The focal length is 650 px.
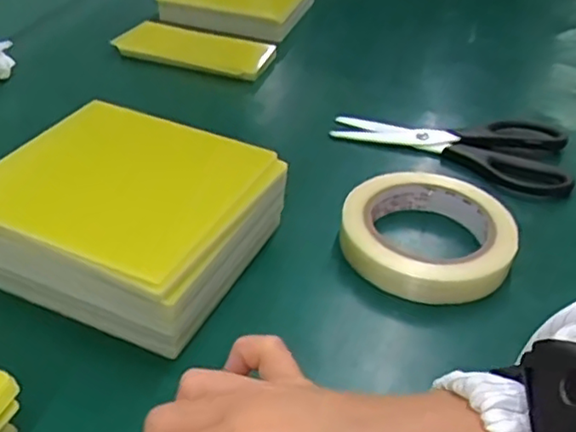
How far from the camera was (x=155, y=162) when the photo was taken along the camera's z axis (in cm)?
42.9

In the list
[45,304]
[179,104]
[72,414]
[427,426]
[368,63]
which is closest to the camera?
[427,426]

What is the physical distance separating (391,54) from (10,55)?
1.394 feet

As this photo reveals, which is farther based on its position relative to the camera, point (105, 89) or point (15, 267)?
point (105, 89)

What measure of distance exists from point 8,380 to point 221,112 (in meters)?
0.30

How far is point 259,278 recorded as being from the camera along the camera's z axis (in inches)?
15.43

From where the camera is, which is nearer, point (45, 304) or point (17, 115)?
point (45, 304)

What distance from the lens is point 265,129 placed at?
21.00 inches

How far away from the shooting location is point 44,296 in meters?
0.36

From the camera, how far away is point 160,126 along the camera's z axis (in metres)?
0.43

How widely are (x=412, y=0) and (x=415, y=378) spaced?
58.5 centimetres

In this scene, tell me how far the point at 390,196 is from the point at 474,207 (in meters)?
0.06

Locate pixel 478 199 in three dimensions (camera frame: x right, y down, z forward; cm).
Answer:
(12.9, -1.1, 43.9)

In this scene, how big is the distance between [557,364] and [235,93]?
40.3 centimetres

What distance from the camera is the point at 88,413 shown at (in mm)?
320

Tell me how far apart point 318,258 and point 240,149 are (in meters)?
0.09

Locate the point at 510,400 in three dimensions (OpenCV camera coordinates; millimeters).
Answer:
(84, 70, 245)

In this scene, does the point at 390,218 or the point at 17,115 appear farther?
the point at 17,115

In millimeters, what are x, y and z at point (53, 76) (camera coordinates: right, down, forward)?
(-208, -123, 576)

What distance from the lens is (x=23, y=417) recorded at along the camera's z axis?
0.31 metres

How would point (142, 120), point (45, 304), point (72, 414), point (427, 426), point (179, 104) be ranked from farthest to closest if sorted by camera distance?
point (179, 104) → point (142, 120) → point (45, 304) → point (72, 414) → point (427, 426)

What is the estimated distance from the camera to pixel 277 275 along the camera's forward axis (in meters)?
0.40

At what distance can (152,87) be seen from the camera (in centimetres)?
56.3
